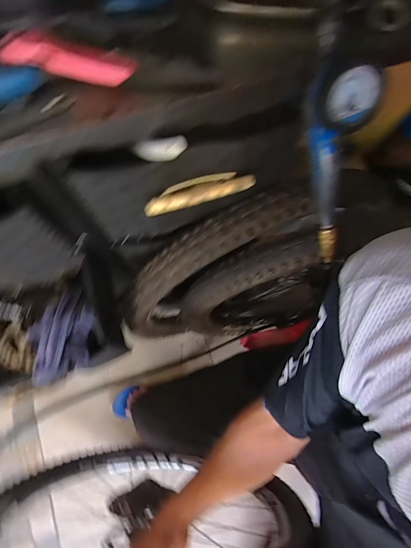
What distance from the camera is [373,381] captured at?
257mm

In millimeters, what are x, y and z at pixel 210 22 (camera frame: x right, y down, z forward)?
(6, -283, 355)

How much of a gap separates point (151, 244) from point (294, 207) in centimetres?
25.0

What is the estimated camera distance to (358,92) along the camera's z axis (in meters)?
0.284

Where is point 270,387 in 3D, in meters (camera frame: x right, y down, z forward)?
(0.084, 0.147, 0.408)

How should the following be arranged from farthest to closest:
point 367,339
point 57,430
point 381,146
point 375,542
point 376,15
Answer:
point 57,430
point 381,146
point 375,542
point 376,15
point 367,339

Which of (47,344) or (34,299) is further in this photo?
(34,299)

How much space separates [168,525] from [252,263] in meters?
0.410

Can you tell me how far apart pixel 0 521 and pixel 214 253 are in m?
0.654

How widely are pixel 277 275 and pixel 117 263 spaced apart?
36.0cm

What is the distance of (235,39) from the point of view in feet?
1.206

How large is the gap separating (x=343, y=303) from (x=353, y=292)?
15mm

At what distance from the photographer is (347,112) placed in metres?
0.291

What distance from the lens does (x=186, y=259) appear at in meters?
0.511

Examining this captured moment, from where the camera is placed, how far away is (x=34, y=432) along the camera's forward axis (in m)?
0.992

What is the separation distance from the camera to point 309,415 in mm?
356

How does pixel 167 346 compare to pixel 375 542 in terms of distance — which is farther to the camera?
pixel 167 346

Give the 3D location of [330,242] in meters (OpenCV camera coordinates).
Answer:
(0.170, -0.043, 0.429)

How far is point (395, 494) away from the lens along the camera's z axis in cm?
25.6

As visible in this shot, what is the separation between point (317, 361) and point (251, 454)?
0.196 meters

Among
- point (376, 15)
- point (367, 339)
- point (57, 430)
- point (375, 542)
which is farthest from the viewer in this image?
point (57, 430)

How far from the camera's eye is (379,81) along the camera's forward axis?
0.922ft

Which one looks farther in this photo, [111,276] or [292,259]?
[111,276]
